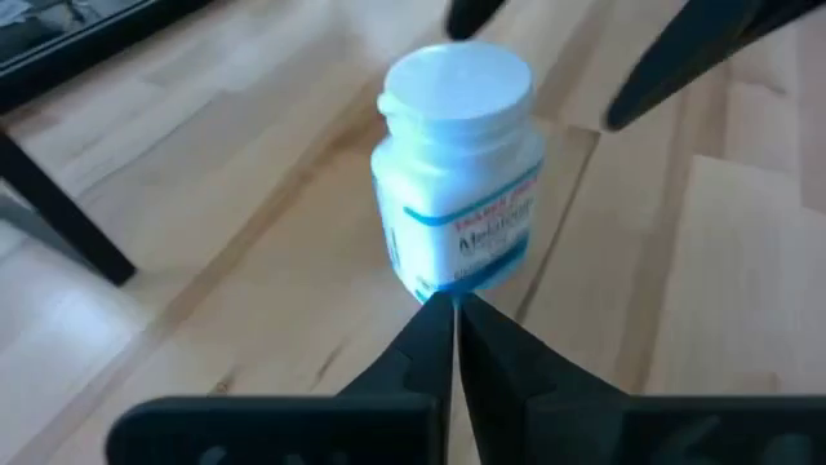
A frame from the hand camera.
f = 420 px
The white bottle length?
approx. 3.2 inches
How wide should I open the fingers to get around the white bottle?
approx. 2.0 inches
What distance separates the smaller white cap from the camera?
approx. 4.2 inches
